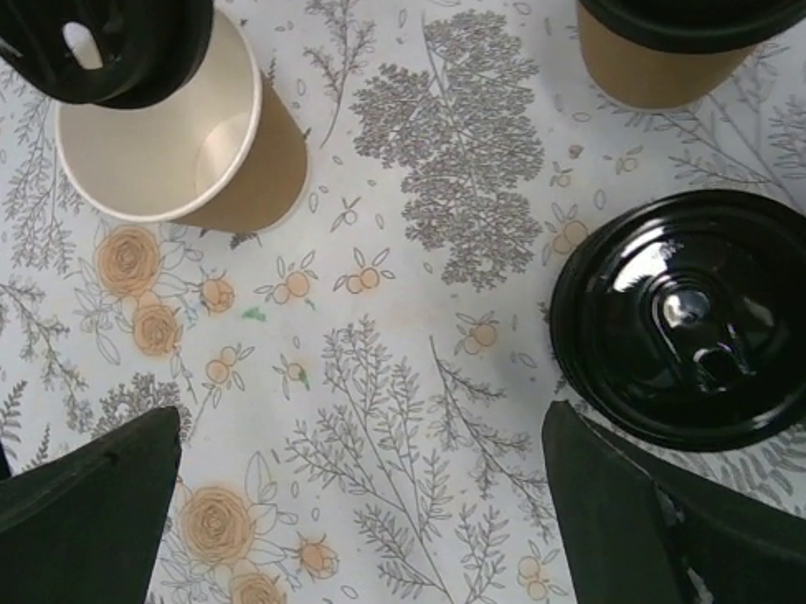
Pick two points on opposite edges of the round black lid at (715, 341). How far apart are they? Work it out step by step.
Real span ≈ 8.7 cm
Edge pixels: (648, 206), (764, 438)
Span in the image = sqrt((764 - 648)^2 + (438 - 206)^2) = 259 px
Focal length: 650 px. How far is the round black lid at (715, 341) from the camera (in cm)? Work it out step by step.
Depth = focal length * real span / span in the image = 650 * 8.7 / 259 = 21.8 cm
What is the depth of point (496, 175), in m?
0.298
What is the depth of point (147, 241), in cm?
34.4
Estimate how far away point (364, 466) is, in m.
0.308
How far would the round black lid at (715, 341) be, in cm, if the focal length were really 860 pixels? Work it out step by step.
Depth = focal length * real span / span in the image = 860 * 8.7 / 259 = 28.9 cm
